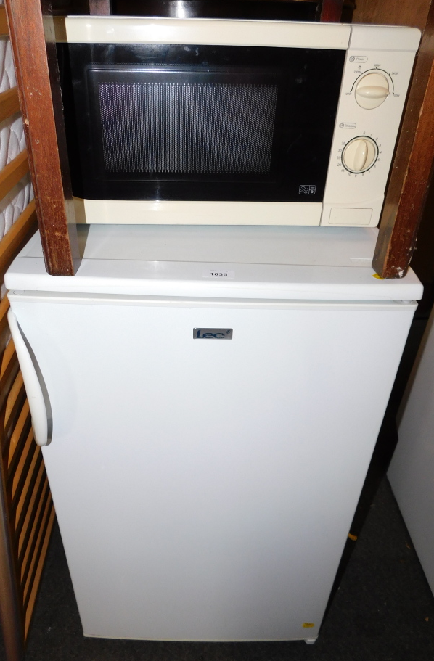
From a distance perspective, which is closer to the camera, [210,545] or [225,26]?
[225,26]

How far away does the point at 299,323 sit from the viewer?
77cm

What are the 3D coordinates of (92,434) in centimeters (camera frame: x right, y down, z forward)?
(-22, 18, 88)

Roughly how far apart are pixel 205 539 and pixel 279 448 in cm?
29

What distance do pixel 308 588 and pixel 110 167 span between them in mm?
985

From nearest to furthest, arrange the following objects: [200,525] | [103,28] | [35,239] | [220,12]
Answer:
[103,28], [35,239], [200,525], [220,12]

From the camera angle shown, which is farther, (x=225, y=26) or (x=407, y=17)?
(x=407, y=17)

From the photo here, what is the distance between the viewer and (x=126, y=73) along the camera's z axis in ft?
2.47

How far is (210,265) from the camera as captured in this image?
793 millimetres

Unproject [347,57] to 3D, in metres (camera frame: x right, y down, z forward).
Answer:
(0.20, -0.41, 0.75)

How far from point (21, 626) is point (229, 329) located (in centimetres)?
86

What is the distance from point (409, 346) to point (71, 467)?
1483 mm

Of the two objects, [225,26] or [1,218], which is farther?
[1,218]

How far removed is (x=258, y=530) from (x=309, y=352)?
1.45 feet

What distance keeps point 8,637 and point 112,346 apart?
732 millimetres

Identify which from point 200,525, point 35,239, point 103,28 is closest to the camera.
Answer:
point 103,28

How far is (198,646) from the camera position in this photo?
1261 mm

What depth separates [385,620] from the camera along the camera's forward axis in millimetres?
1308

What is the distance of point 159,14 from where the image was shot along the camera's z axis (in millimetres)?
1181

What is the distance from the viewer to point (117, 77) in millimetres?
755

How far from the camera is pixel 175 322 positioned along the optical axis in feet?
2.50

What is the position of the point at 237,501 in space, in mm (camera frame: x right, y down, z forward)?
(41, 336, 974)

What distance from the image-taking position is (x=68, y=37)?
716mm
